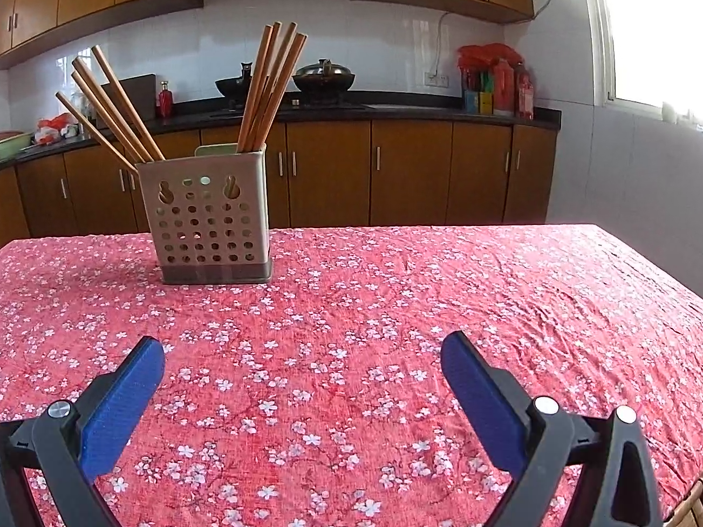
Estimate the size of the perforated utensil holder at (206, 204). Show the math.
Actual size ≈ 15.6 cm
Edges: (200, 146), (209, 283)
Apparent size = sqrt((209 - 200)^2 + (283 - 146)^2) = 137 px
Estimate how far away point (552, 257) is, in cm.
39.6
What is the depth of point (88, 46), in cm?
158.9
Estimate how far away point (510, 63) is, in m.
1.507
